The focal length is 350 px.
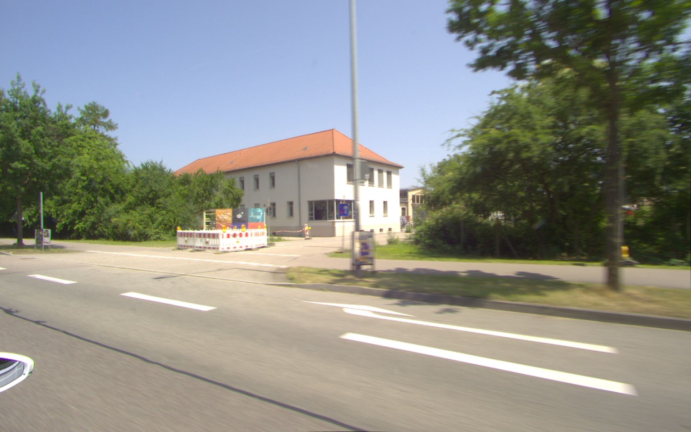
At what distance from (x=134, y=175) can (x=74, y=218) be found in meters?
8.14

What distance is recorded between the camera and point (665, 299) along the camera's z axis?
6.42 m

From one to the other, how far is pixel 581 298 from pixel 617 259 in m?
0.99

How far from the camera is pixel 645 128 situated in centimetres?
1168

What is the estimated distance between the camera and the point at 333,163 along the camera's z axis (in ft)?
120

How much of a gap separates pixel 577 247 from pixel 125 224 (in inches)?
1229

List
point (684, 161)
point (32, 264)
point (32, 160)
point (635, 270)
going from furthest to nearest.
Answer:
point (32, 160) → point (32, 264) → point (684, 161) → point (635, 270)

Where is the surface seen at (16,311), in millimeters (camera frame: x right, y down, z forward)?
(-5972, 1547, 6396)

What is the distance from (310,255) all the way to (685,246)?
1438 centimetres

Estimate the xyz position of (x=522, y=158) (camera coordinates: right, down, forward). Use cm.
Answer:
(632, -221, 1263)

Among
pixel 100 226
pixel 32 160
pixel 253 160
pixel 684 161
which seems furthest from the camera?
pixel 253 160

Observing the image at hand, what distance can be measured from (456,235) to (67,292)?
54.9 feet

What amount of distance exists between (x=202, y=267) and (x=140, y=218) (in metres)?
20.6

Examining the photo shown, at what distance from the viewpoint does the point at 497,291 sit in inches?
287

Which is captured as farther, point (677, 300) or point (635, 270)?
point (635, 270)

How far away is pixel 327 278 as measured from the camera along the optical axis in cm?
929

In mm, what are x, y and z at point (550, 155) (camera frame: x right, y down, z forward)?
(7481, -2363, 12925)

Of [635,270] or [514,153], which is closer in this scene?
[635,270]

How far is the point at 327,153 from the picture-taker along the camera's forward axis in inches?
1449

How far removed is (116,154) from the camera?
36.5m

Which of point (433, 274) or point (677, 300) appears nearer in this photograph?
point (677, 300)

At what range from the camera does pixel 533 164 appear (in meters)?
13.4

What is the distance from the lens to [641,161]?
1135 centimetres
